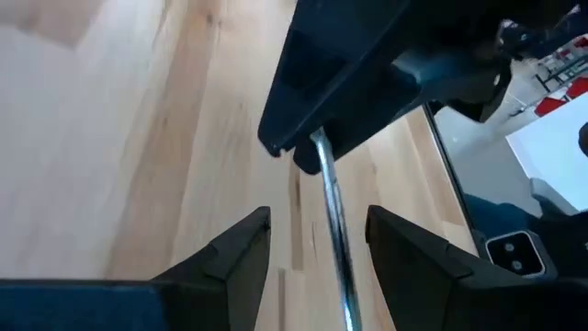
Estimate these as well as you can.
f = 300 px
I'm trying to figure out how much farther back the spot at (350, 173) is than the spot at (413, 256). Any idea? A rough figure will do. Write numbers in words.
eight inches

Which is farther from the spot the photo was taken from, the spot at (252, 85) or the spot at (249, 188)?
the spot at (252, 85)

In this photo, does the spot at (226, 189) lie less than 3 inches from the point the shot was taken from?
no

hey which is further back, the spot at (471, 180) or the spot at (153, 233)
the spot at (471, 180)

